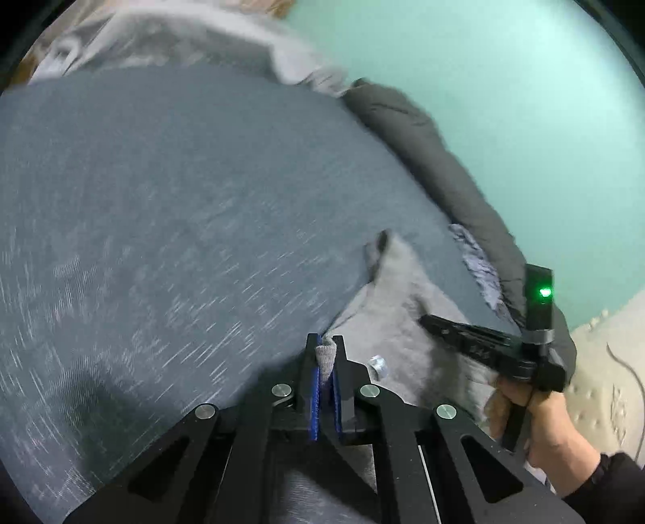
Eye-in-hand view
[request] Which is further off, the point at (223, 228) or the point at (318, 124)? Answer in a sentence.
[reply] Measured from the camera, the farther of the point at (223, 228) and the point at (318, 124) is the point at (318, 124).
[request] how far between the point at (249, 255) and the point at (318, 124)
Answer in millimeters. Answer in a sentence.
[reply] distance from the point at (249, 255) to the point at (318, 124) is roughly 471 millimetres
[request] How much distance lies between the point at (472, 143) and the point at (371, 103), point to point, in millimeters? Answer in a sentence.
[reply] The segment joining the point at (472, 143) and the point at (371, 103) has a length of 554 millimetres.
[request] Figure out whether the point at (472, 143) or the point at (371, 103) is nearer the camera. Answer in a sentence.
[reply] Of the point at (371, 103) and the point at (472, 143), the camera is closer to the point at (371, 103).
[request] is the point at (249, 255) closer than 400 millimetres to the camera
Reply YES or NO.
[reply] YES
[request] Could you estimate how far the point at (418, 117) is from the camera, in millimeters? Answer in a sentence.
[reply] The point at (418, 117) lies at roughly 796 millimetres from the camera.
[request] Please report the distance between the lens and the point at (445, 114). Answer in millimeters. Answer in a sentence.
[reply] The camera sees the point at (445, 114) at a depth of 914 millimetres.
